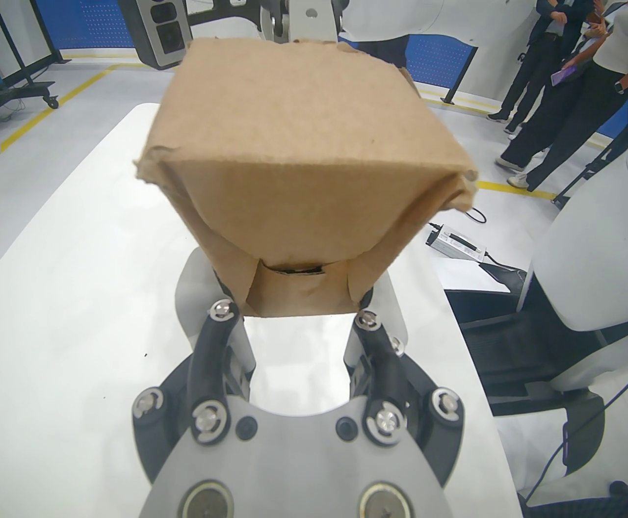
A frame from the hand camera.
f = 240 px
How far is the carton at pixel (304, 147) from me, looking through this camera?
Answer: about 0.047 meters
closer one? the point at (135, 142) / the point at (461, 361)
Answer: the point at (461, 361)
what depth is the point at (499, 67) at
Answer: about 2.421 meters
What's the camera's distance to the point at (532, 401)?
Answer: about 0.566 meters
Check if the point at (480, 103) is closer to camera than the point at (135, 153).
Answer: no
What distance separates the carton at pixel (304, 147) from the point at (461, 361)?
Answer: about 0.335 meters
What's the spatial distance between the point at (135, 153) and the point at (522, 465)?
Answer: about 0.958 meters
